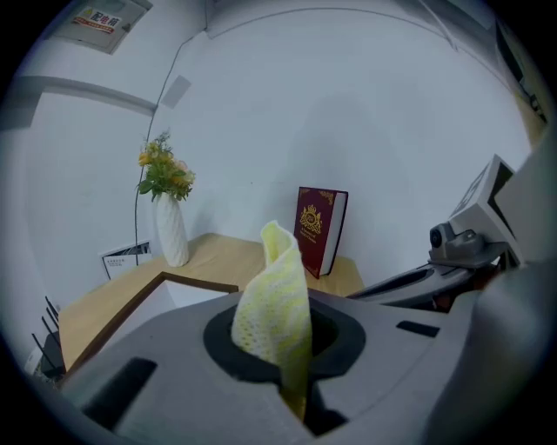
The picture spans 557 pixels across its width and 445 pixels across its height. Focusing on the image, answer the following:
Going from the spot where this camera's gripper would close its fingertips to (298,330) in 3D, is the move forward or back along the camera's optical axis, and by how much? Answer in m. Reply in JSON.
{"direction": "back", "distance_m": 0.046}

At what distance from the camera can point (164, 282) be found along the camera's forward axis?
14.8cm

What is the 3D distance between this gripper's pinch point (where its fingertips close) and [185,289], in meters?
0.15

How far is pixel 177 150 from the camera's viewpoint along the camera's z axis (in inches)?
21.90

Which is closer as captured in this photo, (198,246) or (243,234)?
(198,246)

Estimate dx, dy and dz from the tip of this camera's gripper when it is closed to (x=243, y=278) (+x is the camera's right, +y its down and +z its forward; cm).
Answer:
(-9.3, 8.7, 19.2)

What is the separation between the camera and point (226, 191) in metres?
0.51

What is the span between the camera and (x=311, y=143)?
0.39 metres

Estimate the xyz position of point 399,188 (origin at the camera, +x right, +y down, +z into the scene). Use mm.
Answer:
(389, -107, 328)

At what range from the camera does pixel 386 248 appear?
369 millimetres

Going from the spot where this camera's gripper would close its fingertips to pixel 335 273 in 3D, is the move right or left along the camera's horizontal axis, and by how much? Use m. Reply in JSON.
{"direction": "right", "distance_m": 0.153}

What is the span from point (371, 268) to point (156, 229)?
1082 mm

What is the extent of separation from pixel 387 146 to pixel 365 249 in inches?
13.86

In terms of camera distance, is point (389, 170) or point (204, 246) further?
point (204, 246)

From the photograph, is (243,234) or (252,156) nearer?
(252,156)

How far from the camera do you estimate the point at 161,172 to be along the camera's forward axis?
0.22 meters

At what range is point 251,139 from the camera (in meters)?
0.45

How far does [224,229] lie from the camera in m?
0.54

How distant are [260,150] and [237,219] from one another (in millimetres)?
281

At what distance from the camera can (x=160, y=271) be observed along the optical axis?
27.0 centimetres

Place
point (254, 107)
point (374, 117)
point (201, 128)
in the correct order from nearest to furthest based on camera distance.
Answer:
point (374, 117), point (254, 107), point (201, 128)

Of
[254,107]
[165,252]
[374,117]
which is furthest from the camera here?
[254,107]

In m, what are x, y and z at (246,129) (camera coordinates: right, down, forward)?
(-0.122, -0.361, 0.442)

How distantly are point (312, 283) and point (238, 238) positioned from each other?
0.35 m

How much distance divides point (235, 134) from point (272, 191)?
0.29 m

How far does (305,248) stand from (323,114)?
44.4 centimetres

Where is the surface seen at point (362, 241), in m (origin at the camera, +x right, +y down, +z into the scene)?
(0.282, 0.066, 0.393)
